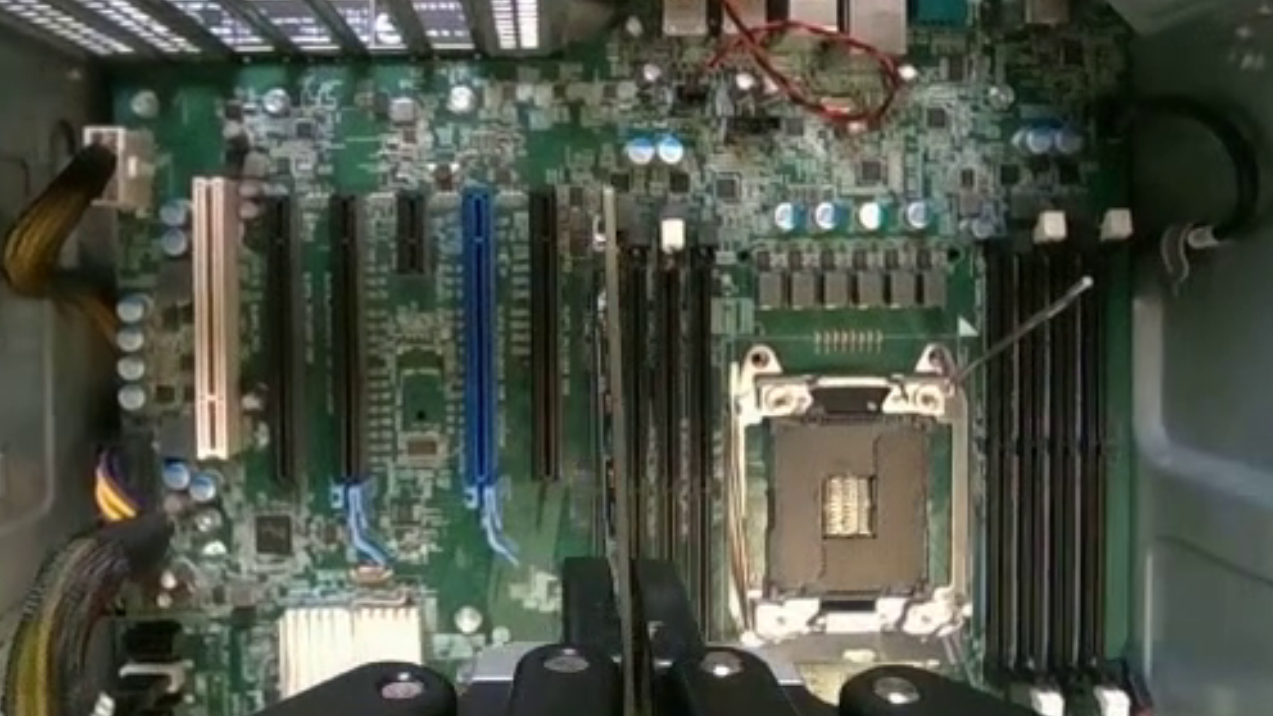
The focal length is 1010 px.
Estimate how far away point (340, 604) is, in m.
0.323
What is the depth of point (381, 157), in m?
0.321
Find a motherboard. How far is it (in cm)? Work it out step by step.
Location: (468, 324)
Endpoints: (118, 369), (1121, 338)
Span in the image = √((1121 - 118)² + (369 - 338)²) = 1003 px
Real span ≈ 31.7 cm
Depth = focal length × real span / span in the image = 1010 × 31.7 / 1003 = 31.9 cm
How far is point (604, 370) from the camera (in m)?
0.317
